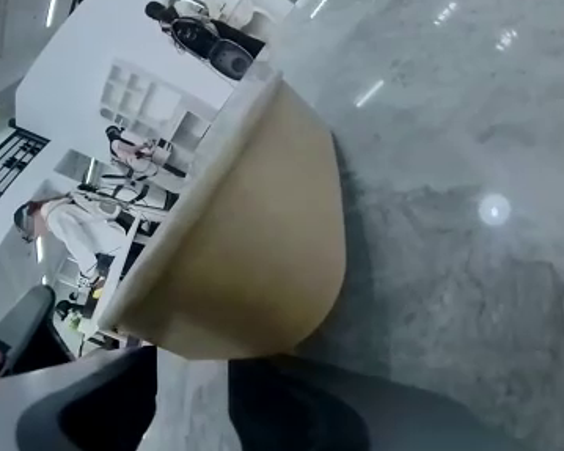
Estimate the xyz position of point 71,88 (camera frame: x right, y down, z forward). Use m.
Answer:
(-2.984, -2.224, 2.358)

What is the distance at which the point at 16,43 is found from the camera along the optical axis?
264.3 centimetres

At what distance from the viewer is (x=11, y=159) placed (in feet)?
7.718

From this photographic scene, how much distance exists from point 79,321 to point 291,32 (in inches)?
66.50

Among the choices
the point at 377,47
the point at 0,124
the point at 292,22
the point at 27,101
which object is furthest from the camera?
the point at 0,124

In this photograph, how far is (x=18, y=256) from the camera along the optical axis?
2.421m

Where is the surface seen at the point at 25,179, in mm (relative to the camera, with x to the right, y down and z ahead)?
(-3851, -800, 2219)

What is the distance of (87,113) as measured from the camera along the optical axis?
107.24 inches

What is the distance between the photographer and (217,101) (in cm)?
322.8

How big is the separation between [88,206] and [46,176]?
2.933 metres

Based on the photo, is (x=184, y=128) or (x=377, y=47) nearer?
(x=377, y=47)

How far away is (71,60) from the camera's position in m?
2.090

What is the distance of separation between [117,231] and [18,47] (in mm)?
7519

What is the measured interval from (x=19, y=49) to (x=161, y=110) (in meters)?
5.678

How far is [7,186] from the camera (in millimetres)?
2079

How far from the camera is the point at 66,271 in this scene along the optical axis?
5713mm

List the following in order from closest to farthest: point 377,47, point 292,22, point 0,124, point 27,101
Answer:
1. point 377,47
2. point 292,22
3. point 27,101
4. point 0,124

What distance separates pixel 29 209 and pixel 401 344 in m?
1.928

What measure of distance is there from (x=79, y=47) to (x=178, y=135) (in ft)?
6.599

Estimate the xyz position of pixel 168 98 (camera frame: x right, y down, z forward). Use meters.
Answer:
(-1.532, -1.930, 2.982)

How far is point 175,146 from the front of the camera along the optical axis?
10.149ft

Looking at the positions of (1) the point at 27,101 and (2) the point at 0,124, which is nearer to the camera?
(1) the point at 27,101

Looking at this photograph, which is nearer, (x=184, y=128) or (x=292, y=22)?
(x=292, y=22)
